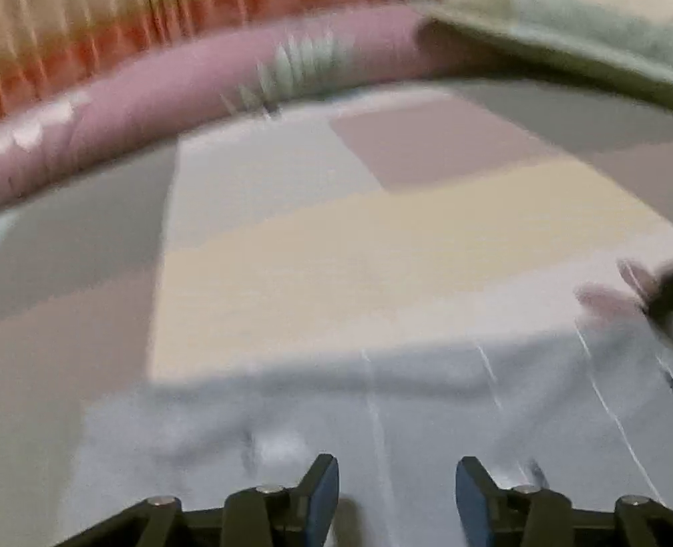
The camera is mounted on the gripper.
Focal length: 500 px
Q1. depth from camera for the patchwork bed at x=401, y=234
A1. about 32.5 centimeters

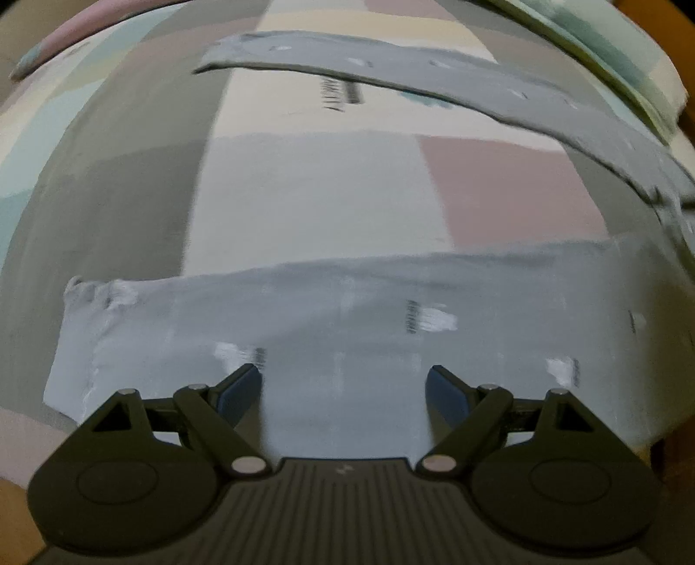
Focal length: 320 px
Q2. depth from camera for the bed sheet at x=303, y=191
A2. about 20.1 centimeters

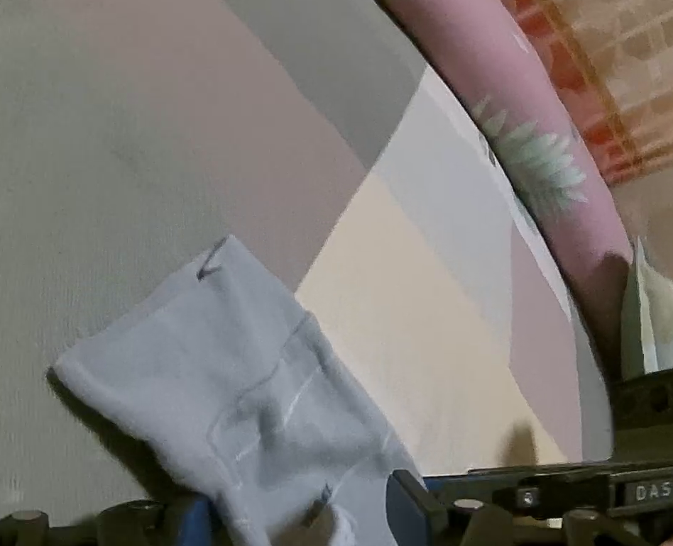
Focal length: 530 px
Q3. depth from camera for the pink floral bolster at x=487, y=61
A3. about 54.5 centimeters

